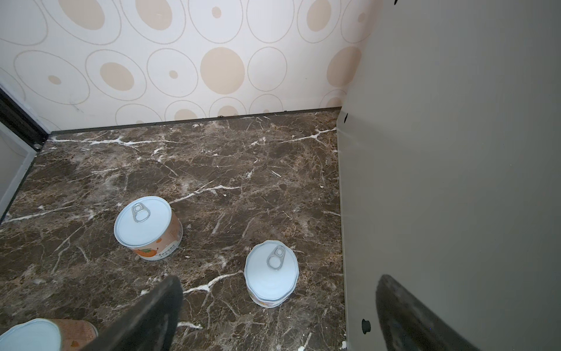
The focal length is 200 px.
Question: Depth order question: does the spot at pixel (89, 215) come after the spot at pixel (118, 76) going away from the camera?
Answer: no

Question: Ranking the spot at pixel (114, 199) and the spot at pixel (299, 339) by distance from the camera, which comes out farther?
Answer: Between the spot at pixel (114, 199) and the spot at pixel (299, 339), the one lying at greater depth is the spot at pixel (114, 199).

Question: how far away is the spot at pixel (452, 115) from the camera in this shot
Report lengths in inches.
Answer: In camera coordinates, the spot at pixel (452, 115) has a depth of 6.4 inches.

